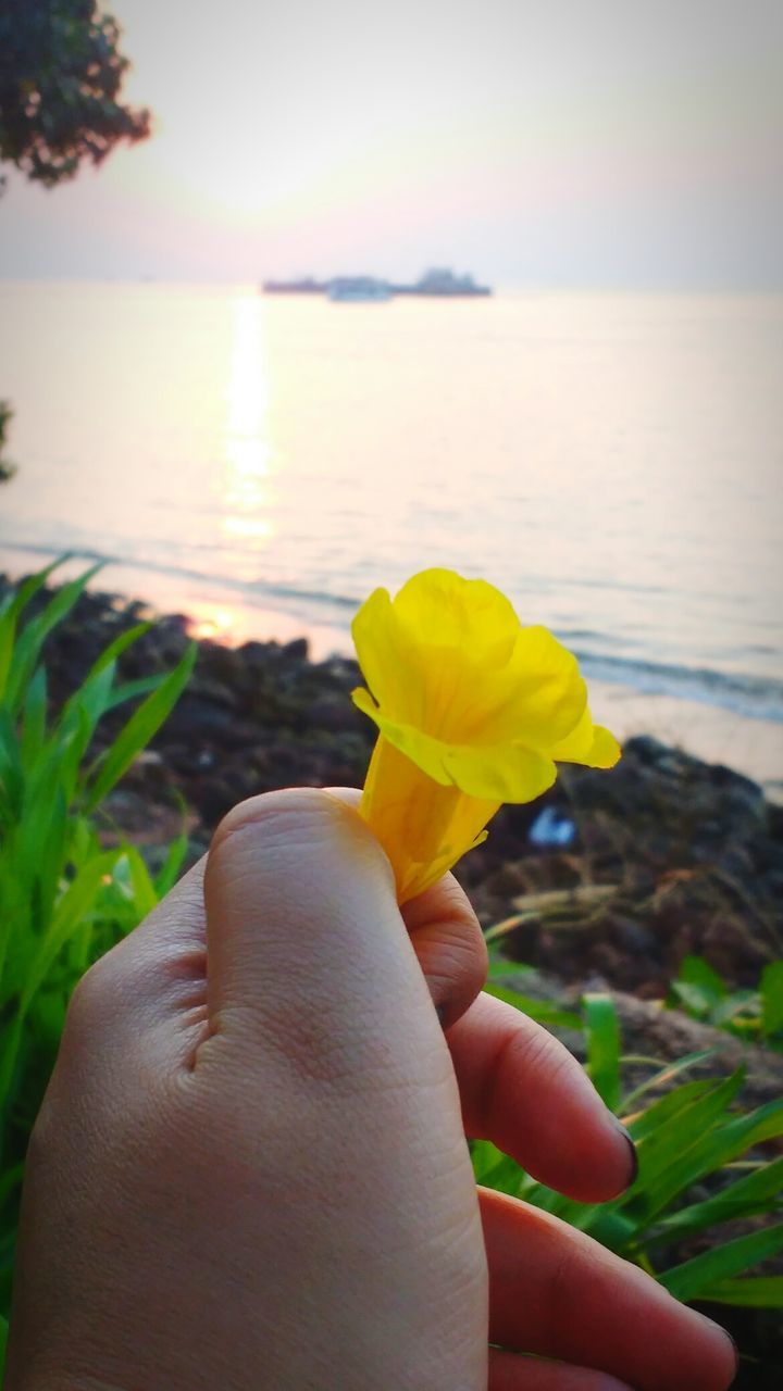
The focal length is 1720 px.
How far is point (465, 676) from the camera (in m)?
0.264
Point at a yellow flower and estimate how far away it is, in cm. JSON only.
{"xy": [461, 718], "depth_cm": 26.7}
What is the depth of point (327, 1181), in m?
0.251
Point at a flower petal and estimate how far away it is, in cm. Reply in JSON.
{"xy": [467, 760], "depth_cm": 25.2}
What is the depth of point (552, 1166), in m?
0.330
